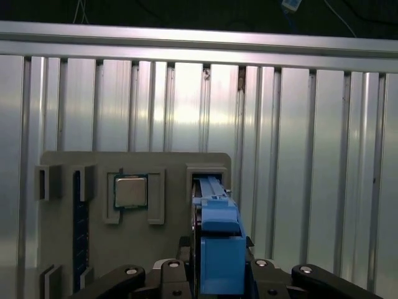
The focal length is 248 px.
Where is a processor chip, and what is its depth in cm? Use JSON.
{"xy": [131, 191], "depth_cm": 25.7}
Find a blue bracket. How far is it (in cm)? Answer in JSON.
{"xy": [222, 262], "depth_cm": 11.5}
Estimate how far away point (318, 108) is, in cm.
27.9
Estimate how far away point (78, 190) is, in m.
0.248
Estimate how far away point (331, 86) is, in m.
0.279
